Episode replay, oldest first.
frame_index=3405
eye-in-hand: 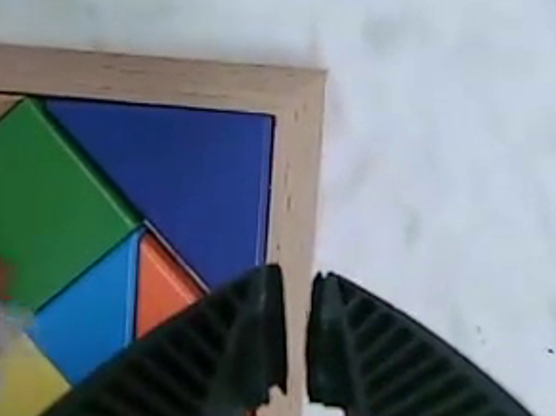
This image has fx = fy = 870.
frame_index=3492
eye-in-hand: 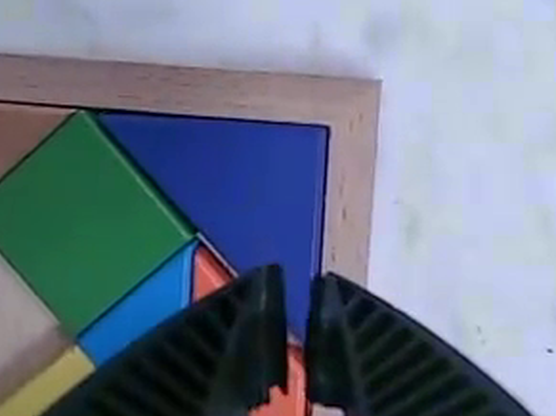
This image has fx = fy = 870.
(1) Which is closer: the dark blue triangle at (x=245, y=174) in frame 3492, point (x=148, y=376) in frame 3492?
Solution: Point (x=148, y=376) in frame 3492
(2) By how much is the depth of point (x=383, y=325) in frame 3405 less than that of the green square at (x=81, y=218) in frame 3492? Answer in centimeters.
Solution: 7.0 cm
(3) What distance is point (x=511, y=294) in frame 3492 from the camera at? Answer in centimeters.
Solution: 18.4 cm
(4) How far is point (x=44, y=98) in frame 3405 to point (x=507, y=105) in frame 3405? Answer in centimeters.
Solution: 9.7 cm
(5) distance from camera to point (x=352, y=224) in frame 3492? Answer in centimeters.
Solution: 18.5 cm
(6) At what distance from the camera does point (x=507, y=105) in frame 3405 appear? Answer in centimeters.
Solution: 17.6 cm
